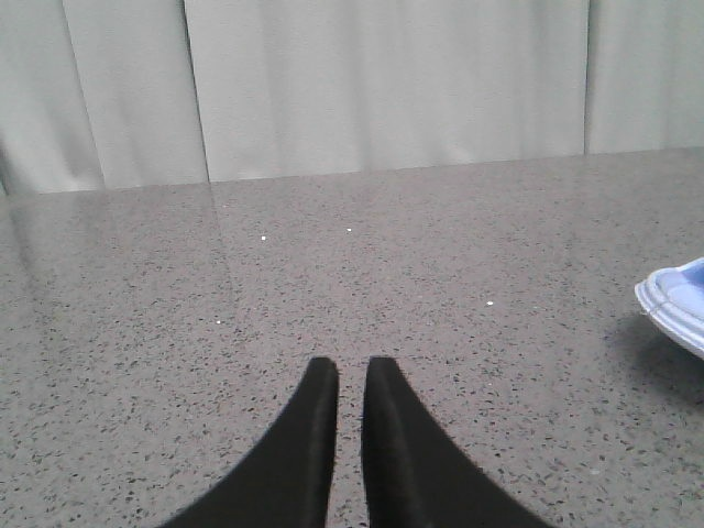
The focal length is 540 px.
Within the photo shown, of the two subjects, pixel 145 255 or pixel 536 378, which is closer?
pixel 536 378

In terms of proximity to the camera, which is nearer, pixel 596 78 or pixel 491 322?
pixel 491 322

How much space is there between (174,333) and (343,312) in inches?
4.01

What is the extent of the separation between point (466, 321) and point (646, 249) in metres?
0.16

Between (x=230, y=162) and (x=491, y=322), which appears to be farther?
(x=230, y=162)

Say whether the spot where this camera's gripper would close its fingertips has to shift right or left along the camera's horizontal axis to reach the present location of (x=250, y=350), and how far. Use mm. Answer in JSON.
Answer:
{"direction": "left", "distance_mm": 57}

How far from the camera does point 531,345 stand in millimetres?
287

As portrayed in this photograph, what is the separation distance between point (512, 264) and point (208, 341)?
209 mm

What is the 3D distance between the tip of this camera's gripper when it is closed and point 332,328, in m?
0.20

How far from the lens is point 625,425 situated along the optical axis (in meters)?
0.23

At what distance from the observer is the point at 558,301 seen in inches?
12.87

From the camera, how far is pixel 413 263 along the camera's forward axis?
391 millimetres

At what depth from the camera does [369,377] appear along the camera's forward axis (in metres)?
0.10

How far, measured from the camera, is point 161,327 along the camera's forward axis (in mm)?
334

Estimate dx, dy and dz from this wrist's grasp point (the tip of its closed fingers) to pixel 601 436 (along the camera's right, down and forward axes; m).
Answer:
(0.102, 0.047, 0.108)

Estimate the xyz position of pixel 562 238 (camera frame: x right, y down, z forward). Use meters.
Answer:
(0.160, -0.003, 0.414)

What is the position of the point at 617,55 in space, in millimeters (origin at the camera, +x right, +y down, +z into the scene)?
(286, -202, 591)

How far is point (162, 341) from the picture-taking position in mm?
318

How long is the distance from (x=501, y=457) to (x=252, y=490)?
17.6 centimetres

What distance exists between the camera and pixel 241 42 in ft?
1.90

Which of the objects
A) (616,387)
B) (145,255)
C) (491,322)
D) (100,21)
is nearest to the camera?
(616,387)

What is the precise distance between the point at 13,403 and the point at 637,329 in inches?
12.77

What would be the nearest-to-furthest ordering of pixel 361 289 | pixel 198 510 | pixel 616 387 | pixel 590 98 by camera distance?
pixel 198 510, pixel 616 387, pixel 361 289, pixel 590 98

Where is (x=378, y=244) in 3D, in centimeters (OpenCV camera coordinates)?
(2.1, 0.2, 42.9)

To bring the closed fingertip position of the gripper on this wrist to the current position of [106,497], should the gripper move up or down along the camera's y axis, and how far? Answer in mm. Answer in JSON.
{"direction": "down", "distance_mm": 67}

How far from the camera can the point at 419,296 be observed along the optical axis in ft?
1.13

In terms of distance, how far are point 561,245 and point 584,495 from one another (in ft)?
0.76
